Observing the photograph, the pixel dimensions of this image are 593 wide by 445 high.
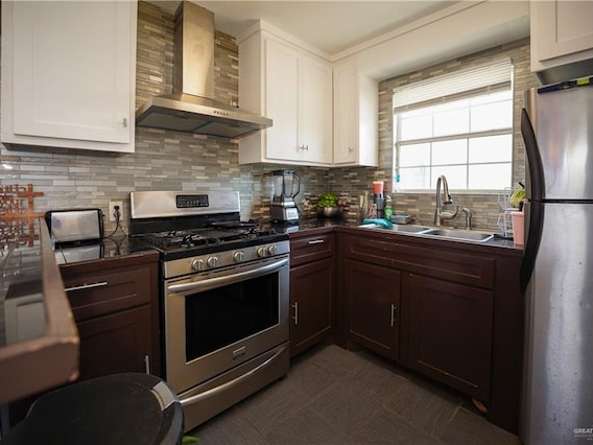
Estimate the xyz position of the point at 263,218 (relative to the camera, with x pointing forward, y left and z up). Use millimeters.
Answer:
(2673, 278, 31)

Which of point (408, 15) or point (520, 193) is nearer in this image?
point (520, 193)

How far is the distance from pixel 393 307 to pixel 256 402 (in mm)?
1019

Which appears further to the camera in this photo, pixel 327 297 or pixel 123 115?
pixel 327 297

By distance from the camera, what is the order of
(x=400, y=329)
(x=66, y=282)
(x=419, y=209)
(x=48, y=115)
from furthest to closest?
(x=419, y=209), (x=400, y=329), (x=48, y=115), (x=66, y=282)

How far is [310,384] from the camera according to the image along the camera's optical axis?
6.50 feet

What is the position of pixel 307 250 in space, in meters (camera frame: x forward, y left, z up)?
(2.17, -0.08, -0.19)

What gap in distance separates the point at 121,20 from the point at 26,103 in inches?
25.5

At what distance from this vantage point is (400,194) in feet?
8.74

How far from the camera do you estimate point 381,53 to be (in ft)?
7.87

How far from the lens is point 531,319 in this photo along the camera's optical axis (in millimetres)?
1403

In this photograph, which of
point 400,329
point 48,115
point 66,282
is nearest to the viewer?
point 66,282

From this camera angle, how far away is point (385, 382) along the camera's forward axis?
6.54 ft

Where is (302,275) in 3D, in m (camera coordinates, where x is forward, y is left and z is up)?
(2.15, -0.04, -0.36)

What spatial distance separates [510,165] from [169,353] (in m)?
2.38

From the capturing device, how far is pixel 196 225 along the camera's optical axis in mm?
2183

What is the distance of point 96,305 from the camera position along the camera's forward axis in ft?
4.33

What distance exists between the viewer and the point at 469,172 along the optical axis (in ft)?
7.70

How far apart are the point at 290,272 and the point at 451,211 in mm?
1284

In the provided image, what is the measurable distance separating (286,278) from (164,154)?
116 centimetres

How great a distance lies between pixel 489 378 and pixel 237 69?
2.63 m

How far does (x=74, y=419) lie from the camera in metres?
0.79

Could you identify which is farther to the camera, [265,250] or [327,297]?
[327,297]
